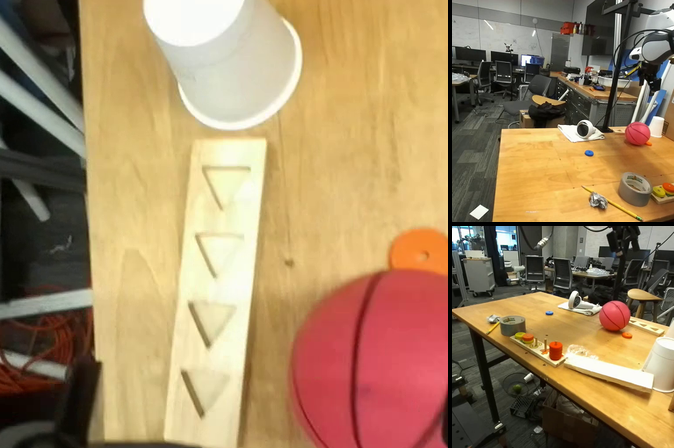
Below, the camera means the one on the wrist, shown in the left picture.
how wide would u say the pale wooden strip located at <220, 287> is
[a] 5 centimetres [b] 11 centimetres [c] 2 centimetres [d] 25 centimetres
[a] 5 centimetres
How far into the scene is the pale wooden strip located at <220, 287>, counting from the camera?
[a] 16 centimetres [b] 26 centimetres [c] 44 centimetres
[c] 44 centimetres
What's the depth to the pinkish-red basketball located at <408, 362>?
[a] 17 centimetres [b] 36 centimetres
[b] 36 centimetres
